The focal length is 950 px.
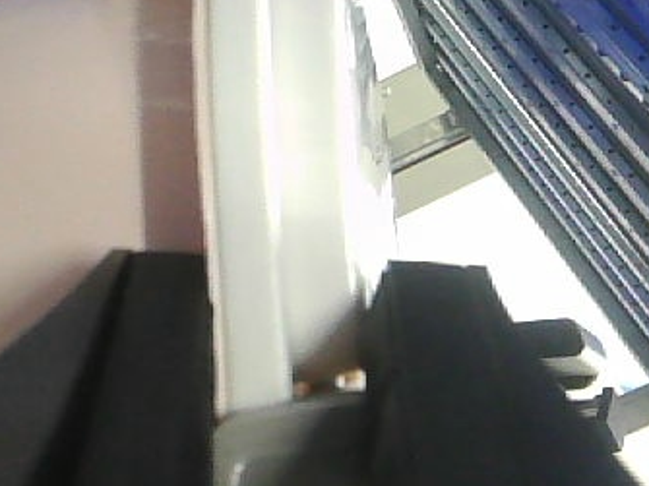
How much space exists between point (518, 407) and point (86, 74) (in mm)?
72

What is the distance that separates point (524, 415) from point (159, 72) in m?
0.066

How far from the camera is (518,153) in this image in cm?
145.9

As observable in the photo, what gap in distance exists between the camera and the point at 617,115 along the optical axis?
0.931 metres

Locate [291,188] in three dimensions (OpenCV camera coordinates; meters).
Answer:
(-0.004, -0.006, 0.103)

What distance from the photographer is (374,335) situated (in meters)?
0.102

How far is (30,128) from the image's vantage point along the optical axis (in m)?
0.125

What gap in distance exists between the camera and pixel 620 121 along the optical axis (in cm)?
92.8

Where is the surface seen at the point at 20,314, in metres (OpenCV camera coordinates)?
(-0.039, 0.009, 0.123)

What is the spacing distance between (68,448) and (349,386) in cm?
3.4

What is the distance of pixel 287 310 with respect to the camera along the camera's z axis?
0.102 meters

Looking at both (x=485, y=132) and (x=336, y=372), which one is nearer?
(x=336, y=372)

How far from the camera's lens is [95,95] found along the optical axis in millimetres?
125

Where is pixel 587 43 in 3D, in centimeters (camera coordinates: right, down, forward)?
(25.6, -19.4, 92.7)

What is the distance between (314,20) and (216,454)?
0.048 metres

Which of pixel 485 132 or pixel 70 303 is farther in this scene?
pixel 485 132

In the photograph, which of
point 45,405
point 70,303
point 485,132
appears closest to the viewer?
point 45,405

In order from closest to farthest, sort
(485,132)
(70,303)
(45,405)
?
(45,405) → (70,303) → (485,132)

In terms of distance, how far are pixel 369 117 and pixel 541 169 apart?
1267mm

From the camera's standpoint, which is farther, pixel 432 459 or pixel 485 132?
pixel 485 132

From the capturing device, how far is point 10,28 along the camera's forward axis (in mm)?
133

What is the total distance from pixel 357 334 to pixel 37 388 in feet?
0.117

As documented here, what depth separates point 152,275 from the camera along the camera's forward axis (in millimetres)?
108
